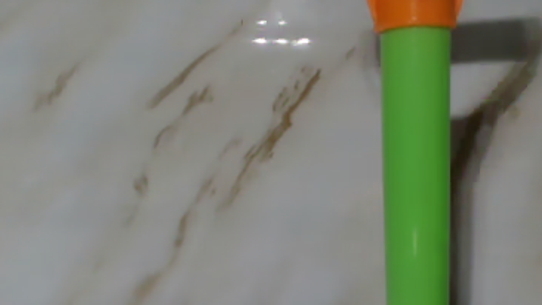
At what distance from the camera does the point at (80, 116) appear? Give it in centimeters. 37.2
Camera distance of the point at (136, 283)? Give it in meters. 0.328
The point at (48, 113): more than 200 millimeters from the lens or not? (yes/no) Yes.
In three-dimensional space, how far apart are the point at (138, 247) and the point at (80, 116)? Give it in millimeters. 85
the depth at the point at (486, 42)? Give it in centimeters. 35.8
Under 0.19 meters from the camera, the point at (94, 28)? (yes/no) No.
